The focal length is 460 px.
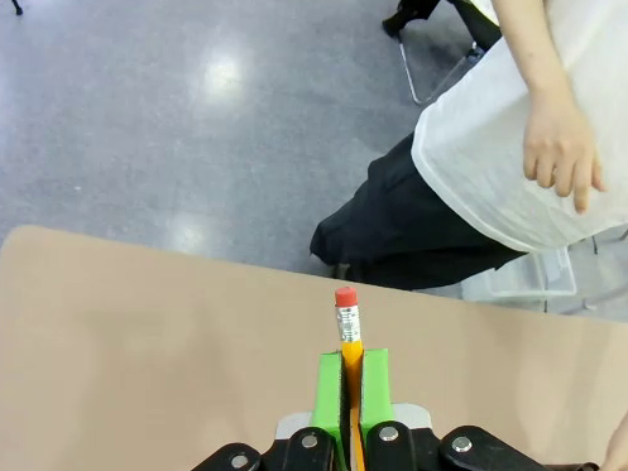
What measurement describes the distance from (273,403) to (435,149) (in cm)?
41.6

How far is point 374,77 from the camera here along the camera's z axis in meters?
1.979

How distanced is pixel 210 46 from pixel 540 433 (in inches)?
68.82

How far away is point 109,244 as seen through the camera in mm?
432

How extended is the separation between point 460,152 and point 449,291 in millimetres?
1168

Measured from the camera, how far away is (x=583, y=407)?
0.571 m

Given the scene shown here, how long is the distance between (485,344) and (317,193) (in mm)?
1149

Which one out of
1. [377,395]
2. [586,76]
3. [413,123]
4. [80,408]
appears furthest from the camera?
[413,123]

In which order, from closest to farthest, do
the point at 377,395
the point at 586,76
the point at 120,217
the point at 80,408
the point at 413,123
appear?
the point at 377,395, the point at 80,408, the point at 586,76, the point at 120,217, the point at 413,123

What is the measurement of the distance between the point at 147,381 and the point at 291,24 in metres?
1.878

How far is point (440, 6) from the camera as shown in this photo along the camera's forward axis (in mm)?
2441

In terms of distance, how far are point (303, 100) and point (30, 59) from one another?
3.645 ft

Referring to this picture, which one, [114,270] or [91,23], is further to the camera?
[91,23]

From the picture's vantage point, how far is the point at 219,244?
1447 millimetres

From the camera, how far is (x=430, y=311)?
1.757ft

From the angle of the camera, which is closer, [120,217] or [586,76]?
[586,76]

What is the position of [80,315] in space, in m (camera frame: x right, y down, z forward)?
(-0.225, 0.073, 0.397)

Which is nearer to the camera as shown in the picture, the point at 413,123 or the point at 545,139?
the point at 545,139

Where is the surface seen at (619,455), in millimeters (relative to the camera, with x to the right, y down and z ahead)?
(349, 253, 401)

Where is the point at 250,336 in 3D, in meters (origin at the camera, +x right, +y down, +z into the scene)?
(-0.064, 0.101, 0.450)

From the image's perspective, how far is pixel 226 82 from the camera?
1687 millimetres

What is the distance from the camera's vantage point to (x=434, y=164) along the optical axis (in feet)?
2.135

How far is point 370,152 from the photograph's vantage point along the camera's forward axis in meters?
1.799
